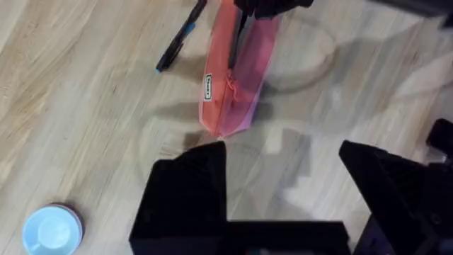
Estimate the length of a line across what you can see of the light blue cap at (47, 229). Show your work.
True size ≈ 8.2 cm
Edges: (23, 229), (83, 229)
Apparent size = 83 − 23 = 60 px
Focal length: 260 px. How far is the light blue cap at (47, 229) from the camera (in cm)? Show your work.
Distance = focal length × true size / apparent size = 260 × 8.2 / 60 = 35.5 cm
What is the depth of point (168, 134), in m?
0.388
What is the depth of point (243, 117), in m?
0.355
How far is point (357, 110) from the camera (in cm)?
39.9
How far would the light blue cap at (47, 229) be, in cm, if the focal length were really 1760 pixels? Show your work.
Distance = focal length × true size / apparent size = 1760 × 8.2 / 60 = 240.5 cm
